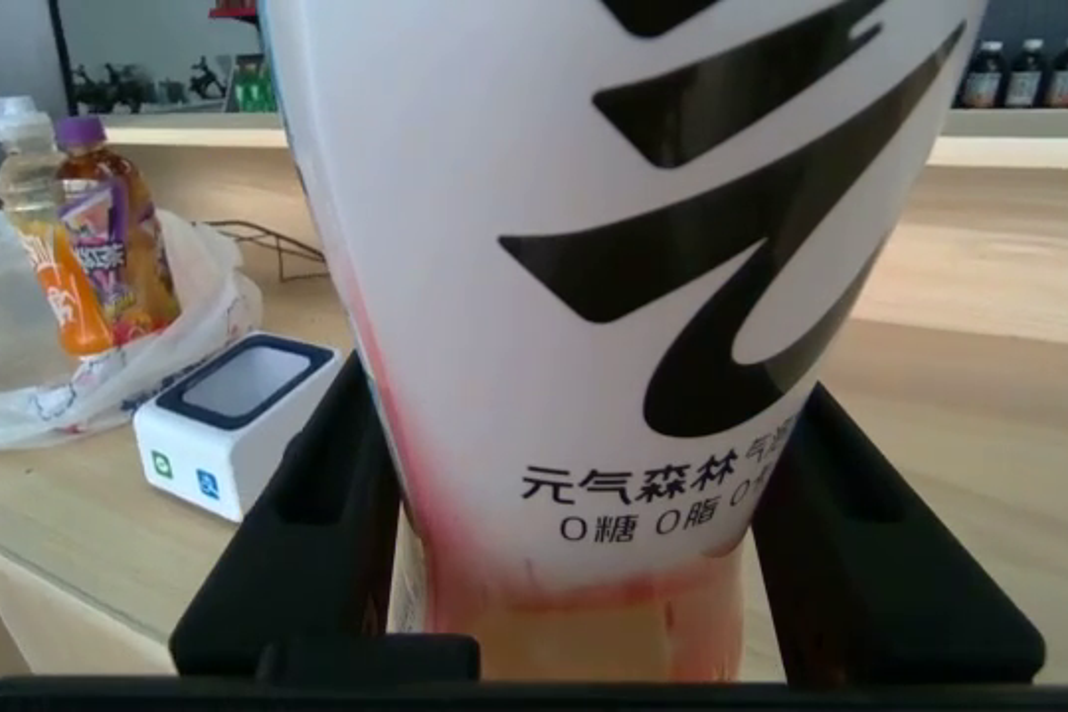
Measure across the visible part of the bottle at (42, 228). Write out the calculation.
True span ≈ 22.2 cm
Edge pixels: (8, 97), (76, 355)
Span in pixels = √((76 - 8)² + (355 - 97)²) = 267 px
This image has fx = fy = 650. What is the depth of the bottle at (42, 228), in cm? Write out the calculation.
Distance = focal length × true span / span in pixels = 650 × 22.2 / 267 = 54.0 cm
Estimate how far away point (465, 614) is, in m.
0.094
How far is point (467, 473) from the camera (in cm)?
7.4
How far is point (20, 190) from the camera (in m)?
0.529
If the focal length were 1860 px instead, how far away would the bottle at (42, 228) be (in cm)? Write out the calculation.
Distance = focal length × true span / span in pixels = 1860 × 22.2 / 267 = 154.7 cm
